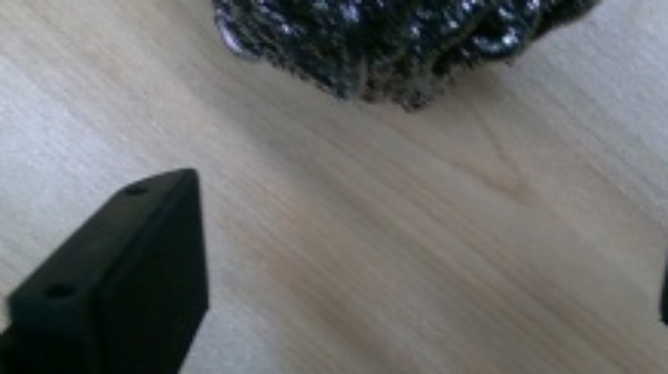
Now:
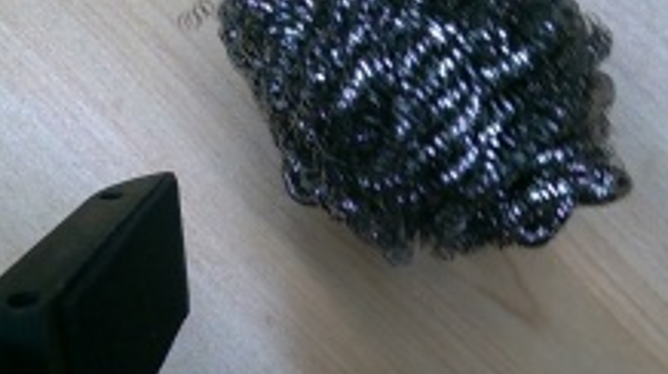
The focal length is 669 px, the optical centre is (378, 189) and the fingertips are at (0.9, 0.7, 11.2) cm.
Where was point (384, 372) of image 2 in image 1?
[368, 272]
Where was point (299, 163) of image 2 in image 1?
out of view
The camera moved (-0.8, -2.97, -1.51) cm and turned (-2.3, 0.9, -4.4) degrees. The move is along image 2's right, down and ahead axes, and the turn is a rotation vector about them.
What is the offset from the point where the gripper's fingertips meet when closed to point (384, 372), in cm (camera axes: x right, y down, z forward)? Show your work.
Same point in image 1: (368, 272)
Lens distortion: small
Corrected for the turn = (368, 272) rotated by (2.3, -0.9, 4.4) degrees = (352, 243)
Disparity in y = 243 - 372 = -129 px
Pixels from centre = 243 - 189 = 54 px
Depth = (focal length · move down - pixels from centre · move ahead) / disparity = (669 · (-2.97) - 54 · (-1.51)) / (-129) = (-1986.93 - (-81.54)) / (-129) = -1905.39 / (-129) = 14.8 cm
Right of the camera = (x - centre x) · depth / focal length = (384 - 378) · 14.8 / 669 = 0.1 cm
Down from the camera = (y - centre y) · depth / focal length = (372 - 189) · 14.8 / 669 = 4.0 cm
Offset = (right, down, depth) - fingertips = (0.1, 4.0, 14.8) - (0.9, 0.7, 11.2) = (-0.8, 3.3, 3.6) cm
Between the fingers? no
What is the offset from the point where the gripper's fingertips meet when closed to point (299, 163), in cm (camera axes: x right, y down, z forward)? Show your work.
Same point in image 1: out of view, so can't triangulate
Estimated depth ≈ 10.9 cm
Right of the camera = (x - centre x) · depth / focal length = (299 - 378) · 10.9 / 669 = -1.3 cm
Down from the camera = (y - centre y) · depth / focal length = (163 - 189) · 10.9 / 669 = -0.4 cm
Offset = (right, down, depth) - fingertips = (-1.3, -0.4, 10.9) - (0.9, 0.7, 11.2) = (-2.2, -1.1, -0.3) cm
Between the fingers? maybe
